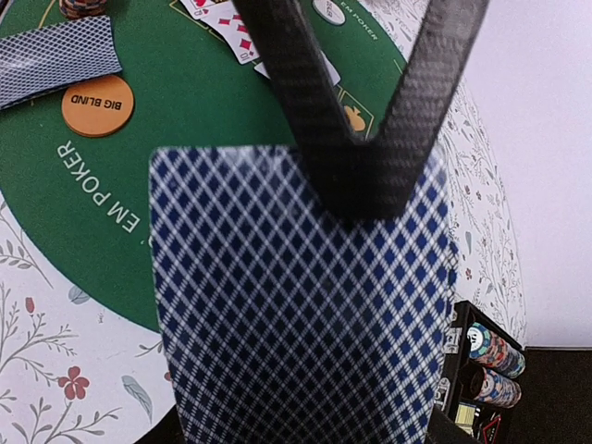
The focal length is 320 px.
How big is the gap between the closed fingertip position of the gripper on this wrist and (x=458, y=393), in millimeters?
236

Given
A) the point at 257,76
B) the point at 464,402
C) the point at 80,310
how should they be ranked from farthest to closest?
the point at 464,402 > the point at 257,76 > the point at 80,310

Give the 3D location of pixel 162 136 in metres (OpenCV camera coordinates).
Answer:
(-0.088, -0.054, 0.187)

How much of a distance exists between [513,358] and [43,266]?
47.6cm

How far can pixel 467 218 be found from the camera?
388 millimetres

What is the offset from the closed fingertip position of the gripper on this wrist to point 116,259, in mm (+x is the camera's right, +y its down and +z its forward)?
(-103, -30, 62)

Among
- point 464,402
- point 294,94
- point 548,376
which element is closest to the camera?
point 294,94

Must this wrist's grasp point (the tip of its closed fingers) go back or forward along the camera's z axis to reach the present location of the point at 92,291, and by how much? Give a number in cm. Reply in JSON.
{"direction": "forward", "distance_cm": 5.0}

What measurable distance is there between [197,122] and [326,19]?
0.230 m

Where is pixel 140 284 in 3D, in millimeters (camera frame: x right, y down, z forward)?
(-89, 36, 160)

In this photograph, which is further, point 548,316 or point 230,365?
point 548,316

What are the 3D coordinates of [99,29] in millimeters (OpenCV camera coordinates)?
(-141, -136, 165)

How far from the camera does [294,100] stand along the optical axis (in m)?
0.052

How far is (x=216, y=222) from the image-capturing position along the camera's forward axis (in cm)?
5.6

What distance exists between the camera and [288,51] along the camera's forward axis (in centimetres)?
4.9

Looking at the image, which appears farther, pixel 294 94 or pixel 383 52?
pixel 383 52

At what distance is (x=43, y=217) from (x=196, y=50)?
16.7 centimetres

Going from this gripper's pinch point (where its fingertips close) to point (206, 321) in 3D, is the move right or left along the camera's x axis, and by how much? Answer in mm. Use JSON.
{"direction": "left", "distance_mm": 19}

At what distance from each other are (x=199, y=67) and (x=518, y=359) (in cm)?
48.7

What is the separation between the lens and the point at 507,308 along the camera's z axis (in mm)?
415

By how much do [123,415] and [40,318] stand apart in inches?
2.79

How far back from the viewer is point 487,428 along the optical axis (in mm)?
285

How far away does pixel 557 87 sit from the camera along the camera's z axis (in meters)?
0.399

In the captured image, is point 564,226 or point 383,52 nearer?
point 383,52

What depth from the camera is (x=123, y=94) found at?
173 millimetres

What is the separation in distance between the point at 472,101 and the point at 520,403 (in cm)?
54.5

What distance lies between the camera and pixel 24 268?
0.412 feet
